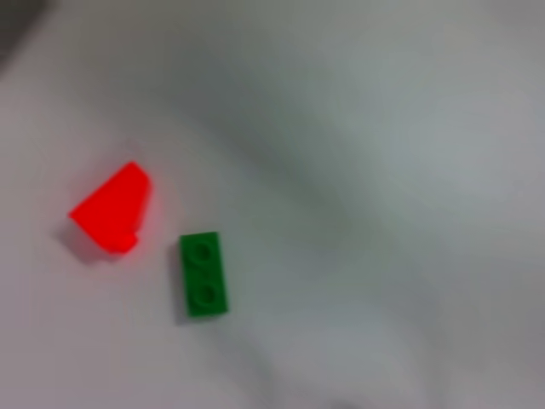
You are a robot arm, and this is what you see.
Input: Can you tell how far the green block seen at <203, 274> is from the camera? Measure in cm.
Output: 20.1 cm.
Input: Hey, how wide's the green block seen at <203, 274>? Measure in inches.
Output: It's about 0.6 in across.
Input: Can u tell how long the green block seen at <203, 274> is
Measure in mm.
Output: It's about 33 mm long.
